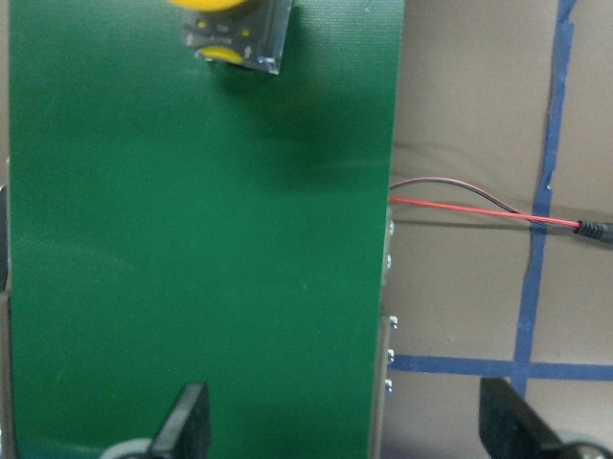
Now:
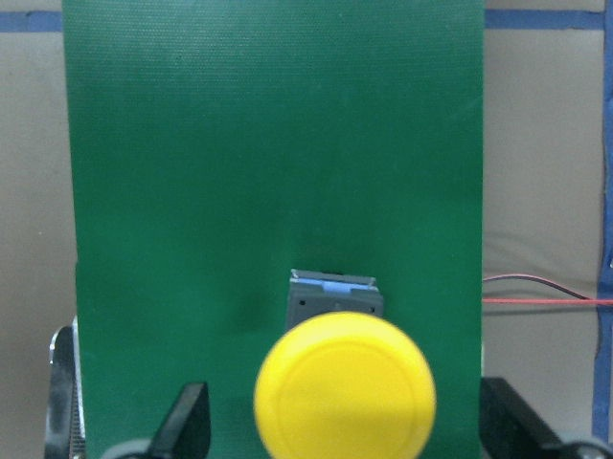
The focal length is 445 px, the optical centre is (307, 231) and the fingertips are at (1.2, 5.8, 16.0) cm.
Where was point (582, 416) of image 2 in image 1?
[507, 333]
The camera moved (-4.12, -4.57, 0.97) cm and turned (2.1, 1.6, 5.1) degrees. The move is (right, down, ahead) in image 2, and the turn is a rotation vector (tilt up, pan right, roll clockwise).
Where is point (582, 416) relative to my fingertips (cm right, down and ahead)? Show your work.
Same point in image 1: (507, 333)
Lens distortion: small
Corrected for the turn = (507, 333) rotated by (-2.1, -1.6, -5.1) degrees = (503, 331)
Disparity in y = 331 - 416 = -85 px
Pixels from centre = 331 - 231 = 100 px
Depth = (focal length × move down - pixels from centre × move ahead) / disparity = (445 × (-4.57) - 100 × 0.97) / (-85) = (-2033.65 - 97) / (-85) = -2130.65 / (-85) = 25.1 cm
Right of the camera ≈ 15.6 cm
Down from the camera ≈ 10.6 cm
Offset = (right, down, depth) - fingertips = (15.6, 10.6, 25.1) - (1.2, 5.8, 16.0) = (14.4, 4.8, 9.1) cm
Between the fingers? no
